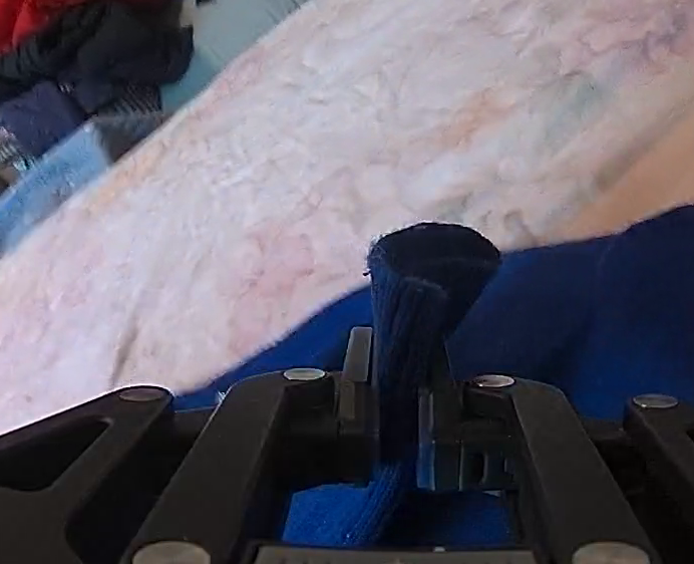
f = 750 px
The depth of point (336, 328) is 243 mm.
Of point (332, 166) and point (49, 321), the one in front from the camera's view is point (332, 166).
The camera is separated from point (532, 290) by 205 mm.
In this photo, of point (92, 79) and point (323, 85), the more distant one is point (92, 79).
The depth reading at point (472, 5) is 388 mm.
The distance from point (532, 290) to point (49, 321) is 420 mm.
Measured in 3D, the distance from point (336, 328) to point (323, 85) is 260 mm.
